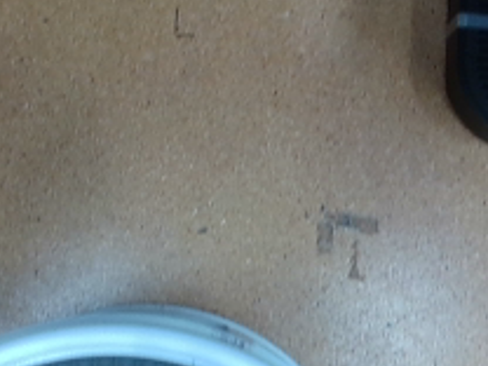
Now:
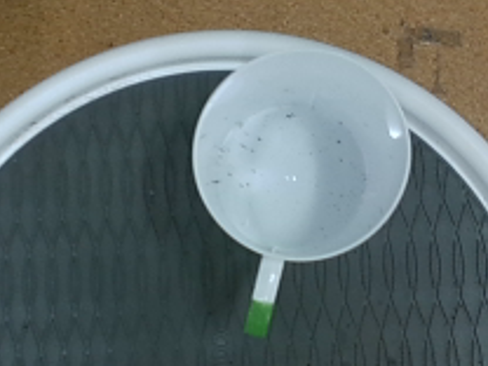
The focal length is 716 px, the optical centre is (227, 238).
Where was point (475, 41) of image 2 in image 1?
[391, 229]
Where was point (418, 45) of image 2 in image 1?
[337, 231]
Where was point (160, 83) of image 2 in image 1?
out of view
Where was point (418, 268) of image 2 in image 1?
out of view
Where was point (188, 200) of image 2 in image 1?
out of view
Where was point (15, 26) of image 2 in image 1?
out of view
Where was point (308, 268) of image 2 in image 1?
out of view
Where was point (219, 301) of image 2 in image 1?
out of view
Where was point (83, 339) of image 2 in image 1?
out of view
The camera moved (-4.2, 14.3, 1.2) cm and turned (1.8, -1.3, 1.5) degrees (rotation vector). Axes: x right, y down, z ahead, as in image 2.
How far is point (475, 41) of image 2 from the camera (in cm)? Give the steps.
Match in image 1: (391, 229)
Lens distortion: small
With the camera's turn undone = (391, 229) rotated by (-1.8, 1.3, -1.5) degrees = (408, 247)
Parallax in y = 247 − 41 = 206 px
Pixels from centre = 247 − 238 = 9 px
Depth = (focal length × move down − pixels from centre × move ahead) / parallax = (716 × 14.3 − 9 × 1.2) / 206 = (10238.8 − 10.8) / 206 = 10228 / 206 = 49.7 cm
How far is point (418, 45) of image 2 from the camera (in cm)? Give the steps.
Match in image 1: (337, 231)
Lens distortion: small
With the camera's turn undone = (337, 231) rotated by (-1.8, 1.3, -1.5) degrees = (354, 250)
Parallax in y = 250 − 45 = 205 px
Pixels from centre = 250 − 238 = 12 px
Depth = (focal length × move down − pixels from centre × move ahead) / parallax = (716 × 14.3 − 12 × 1.2) / 205 = (10238.8 − 14.4) / 205 = 10224.4 / 205 = 49.9 cm
